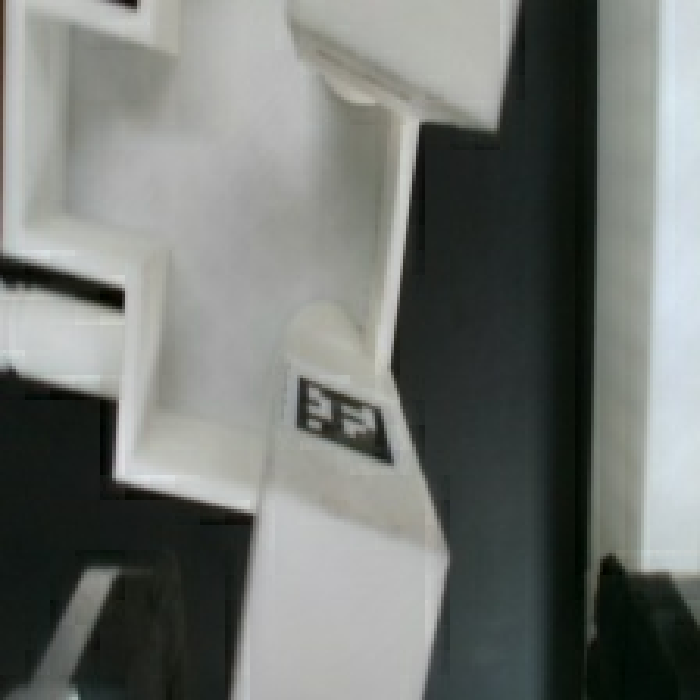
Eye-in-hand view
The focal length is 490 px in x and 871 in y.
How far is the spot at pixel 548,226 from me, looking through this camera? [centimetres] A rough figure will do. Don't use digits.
seventeen centimetres
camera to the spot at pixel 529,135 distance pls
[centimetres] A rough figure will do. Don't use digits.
sixteen centimetres
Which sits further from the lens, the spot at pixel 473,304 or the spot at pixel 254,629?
the spot at pixel 473,304
